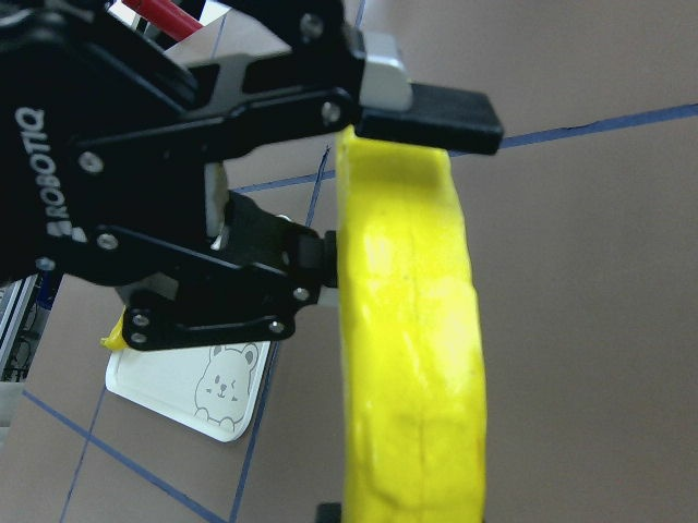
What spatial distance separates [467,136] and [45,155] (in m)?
0.11

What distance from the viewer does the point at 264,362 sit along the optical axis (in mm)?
554

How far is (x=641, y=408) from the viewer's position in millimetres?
305

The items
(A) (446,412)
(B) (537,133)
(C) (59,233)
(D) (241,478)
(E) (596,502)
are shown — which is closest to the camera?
(A) (446,412)

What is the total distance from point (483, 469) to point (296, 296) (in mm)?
85

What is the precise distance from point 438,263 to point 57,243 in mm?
108

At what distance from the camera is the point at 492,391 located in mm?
372

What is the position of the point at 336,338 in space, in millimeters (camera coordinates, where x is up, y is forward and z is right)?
(-78, 497, -14)

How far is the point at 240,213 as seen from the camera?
0.17 meters

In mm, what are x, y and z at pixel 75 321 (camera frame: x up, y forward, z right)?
(-120, 973, -530)

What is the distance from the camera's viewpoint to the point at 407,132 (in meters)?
0.13

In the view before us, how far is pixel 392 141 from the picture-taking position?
13.6 cm

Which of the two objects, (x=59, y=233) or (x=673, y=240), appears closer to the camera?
(x=59, y=233)

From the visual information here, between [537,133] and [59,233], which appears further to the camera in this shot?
[537,133]

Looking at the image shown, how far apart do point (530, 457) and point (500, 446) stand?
0.02 metres

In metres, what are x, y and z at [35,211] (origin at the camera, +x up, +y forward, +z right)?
(0.013, 0.137, -0.086)

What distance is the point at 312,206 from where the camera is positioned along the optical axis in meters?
0.59

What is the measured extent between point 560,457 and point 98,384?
2.407 ft

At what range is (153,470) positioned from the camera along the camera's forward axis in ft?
2.08

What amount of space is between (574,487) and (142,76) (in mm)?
331

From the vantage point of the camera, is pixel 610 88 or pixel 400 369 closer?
pixel 400 369

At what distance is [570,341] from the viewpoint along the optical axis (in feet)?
1.14

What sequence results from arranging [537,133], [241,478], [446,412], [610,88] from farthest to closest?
[241,478]
[537,133]
[610,88]
[446,412]
